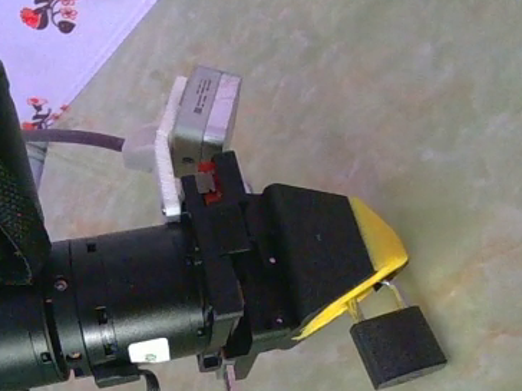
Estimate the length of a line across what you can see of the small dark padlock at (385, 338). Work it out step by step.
Physical size ~ 3.2 cm
Edges: (358, 353), (425, 319)
Size in the image = sqrt((425 - 358)**2 + (353 - 319)**2) = 75 px
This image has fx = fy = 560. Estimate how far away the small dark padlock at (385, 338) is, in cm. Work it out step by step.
Depth = focal length * physical size / size in the image = 560 * 3.2 / 75 = 23.9 cm
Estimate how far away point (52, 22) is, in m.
0.684
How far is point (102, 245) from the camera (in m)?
0.214
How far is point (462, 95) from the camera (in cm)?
26.6
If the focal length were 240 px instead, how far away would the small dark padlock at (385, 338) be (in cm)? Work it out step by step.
Depth = focal length * physical size / size in the image = 240 * 3.2 / 75 = 10.2 cm
